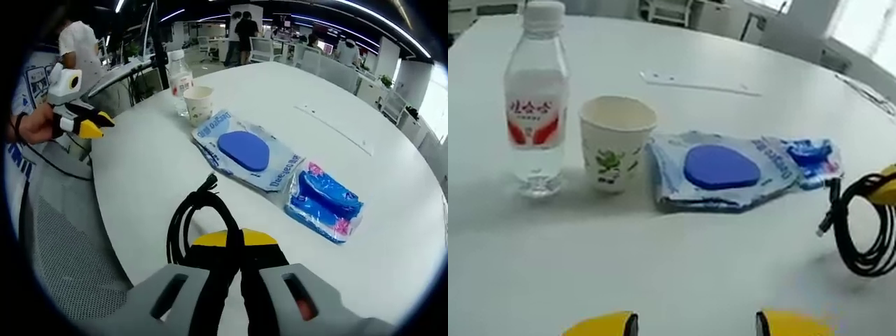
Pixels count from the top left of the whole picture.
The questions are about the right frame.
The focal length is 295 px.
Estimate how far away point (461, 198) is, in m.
0.22
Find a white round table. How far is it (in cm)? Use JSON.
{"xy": [452, 272], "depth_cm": 16.7}
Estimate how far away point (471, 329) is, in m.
0.14
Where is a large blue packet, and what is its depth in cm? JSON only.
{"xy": [724, 168], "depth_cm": 36.7}
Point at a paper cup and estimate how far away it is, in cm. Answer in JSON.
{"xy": [616, 143], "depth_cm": 24.6}
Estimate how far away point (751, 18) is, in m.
2.90
